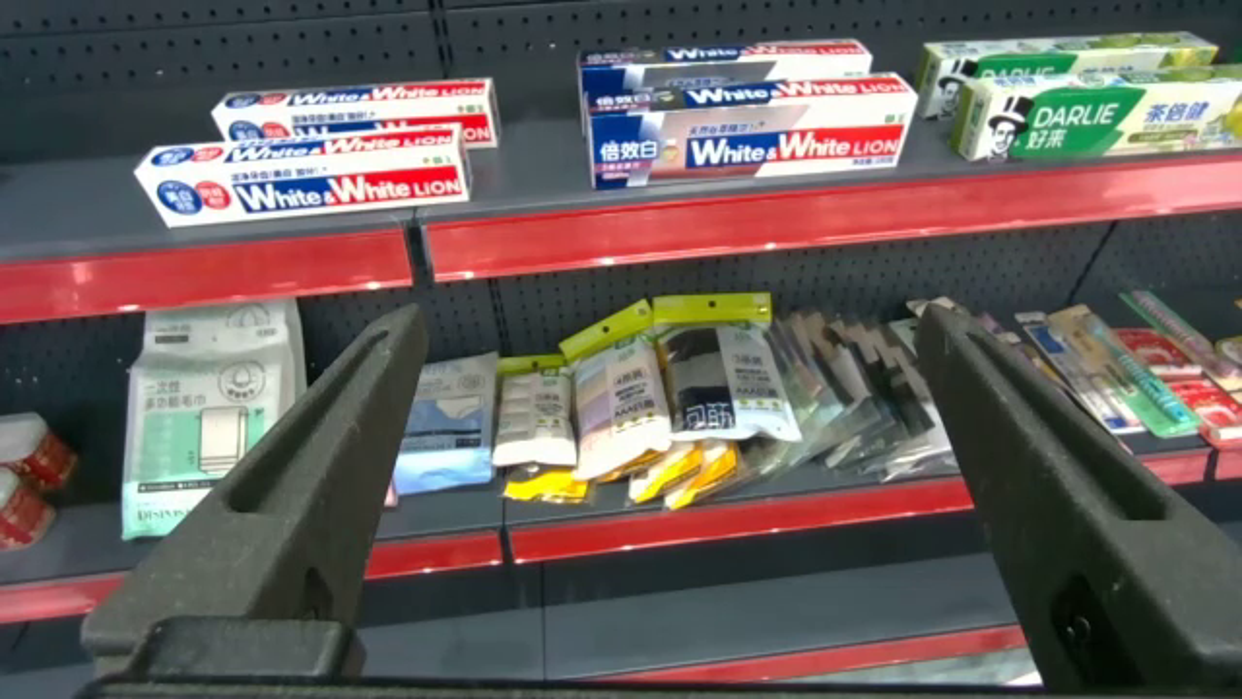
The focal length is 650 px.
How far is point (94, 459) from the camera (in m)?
0.85
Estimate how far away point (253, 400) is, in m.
0.77
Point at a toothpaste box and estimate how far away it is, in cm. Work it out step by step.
Pixel: (247, 181)
Endpoints: (145, 188), (464, 164)
Apparent size = √((464 - 145)² + (188 - 164)²) = 320 px
Physical size ≈ 21.4 cm
Distance = focal length × physical size / apparent size = 650 × 21.4 / 320 = 43.5 cm
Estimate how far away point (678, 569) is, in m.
1.07
